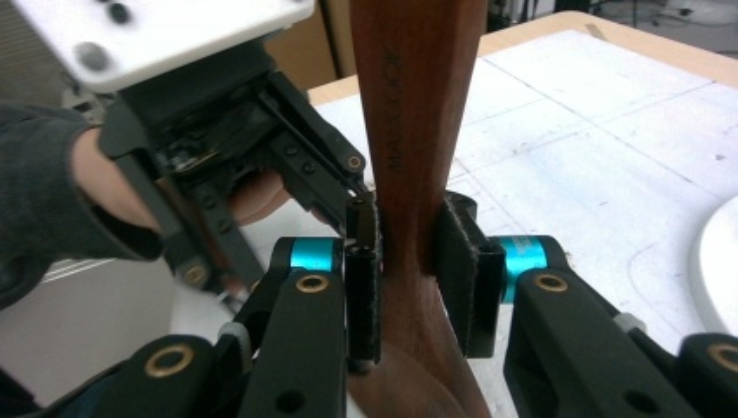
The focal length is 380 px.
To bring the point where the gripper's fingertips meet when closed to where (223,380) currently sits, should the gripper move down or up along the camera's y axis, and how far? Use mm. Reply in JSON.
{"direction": "down", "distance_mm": 19}

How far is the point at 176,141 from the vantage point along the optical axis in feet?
0.435

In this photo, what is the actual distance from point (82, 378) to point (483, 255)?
1281mm

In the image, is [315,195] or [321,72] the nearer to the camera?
[315,195]

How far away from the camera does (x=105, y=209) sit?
0.637 ft

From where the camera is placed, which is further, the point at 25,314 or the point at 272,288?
the point at 25,314

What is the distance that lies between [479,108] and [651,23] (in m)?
2.230

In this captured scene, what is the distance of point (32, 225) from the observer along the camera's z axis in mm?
192

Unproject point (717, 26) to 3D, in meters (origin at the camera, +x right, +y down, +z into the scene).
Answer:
(1.660, -0.863, 1.799)

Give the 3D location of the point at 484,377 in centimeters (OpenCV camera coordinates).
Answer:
(6.0, 8.7, 19.5)

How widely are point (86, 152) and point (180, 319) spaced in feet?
0.416

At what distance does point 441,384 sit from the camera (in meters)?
0.106

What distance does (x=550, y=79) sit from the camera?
404mm

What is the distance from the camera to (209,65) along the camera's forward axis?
110 mm

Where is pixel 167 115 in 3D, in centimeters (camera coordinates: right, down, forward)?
(-5.7, -2.6, 10.6)

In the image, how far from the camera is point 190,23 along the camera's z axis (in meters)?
0.092

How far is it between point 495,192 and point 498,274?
0.231 metres

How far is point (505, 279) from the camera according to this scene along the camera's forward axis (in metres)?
0.077

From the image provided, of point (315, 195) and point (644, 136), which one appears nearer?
point (315, 195)

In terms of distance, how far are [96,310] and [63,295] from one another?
177 millimetres

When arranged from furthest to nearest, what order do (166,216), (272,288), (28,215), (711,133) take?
(711,133)
(28,215)
(166,216)
(272,288)

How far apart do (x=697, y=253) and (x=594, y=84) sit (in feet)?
0.757

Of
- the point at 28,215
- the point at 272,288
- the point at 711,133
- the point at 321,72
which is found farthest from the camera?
the point at 321,72

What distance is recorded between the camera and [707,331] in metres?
0.192

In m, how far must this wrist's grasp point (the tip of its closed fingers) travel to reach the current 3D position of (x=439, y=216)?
0.021

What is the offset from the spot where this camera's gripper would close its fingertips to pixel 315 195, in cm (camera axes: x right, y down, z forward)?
(-3.0, -1.1, 4.0)

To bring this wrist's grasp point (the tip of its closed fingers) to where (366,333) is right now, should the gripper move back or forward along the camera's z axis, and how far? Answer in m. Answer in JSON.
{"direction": "back", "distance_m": 0.034}
